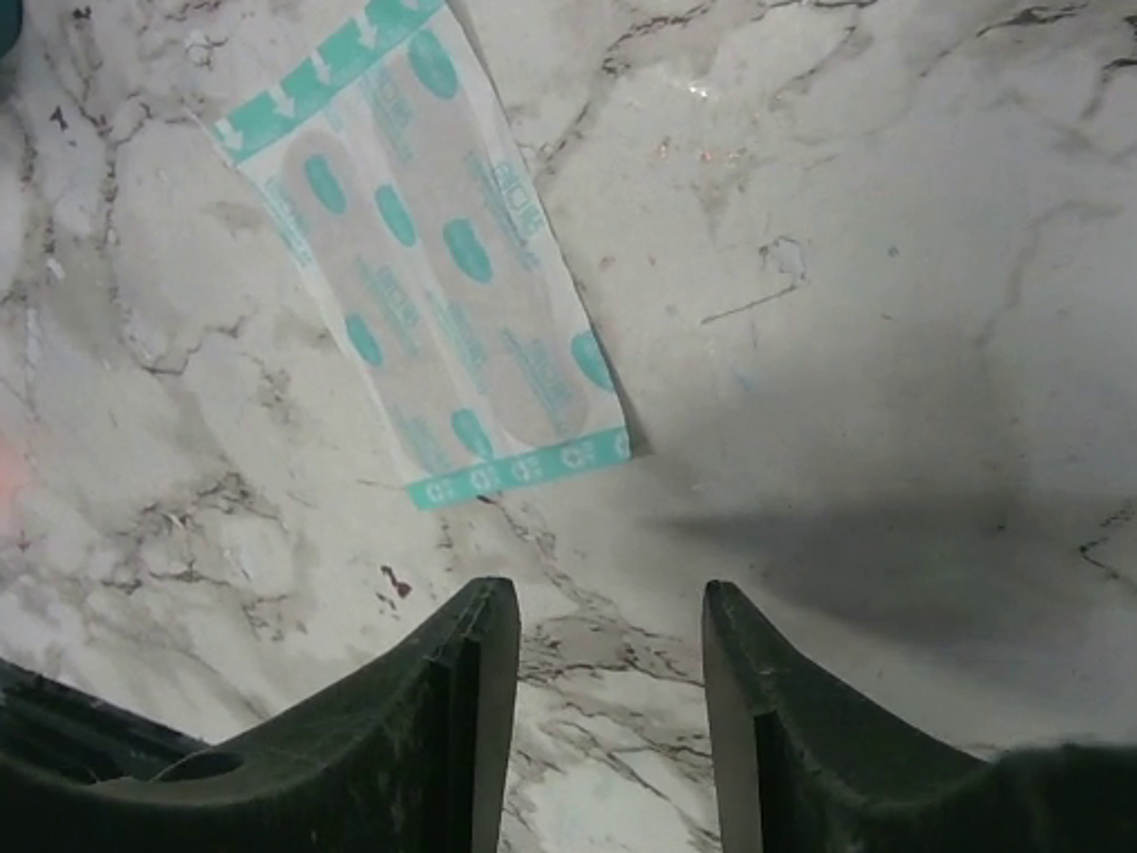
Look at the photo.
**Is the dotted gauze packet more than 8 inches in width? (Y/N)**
N

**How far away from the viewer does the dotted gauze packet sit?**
6.3 inches

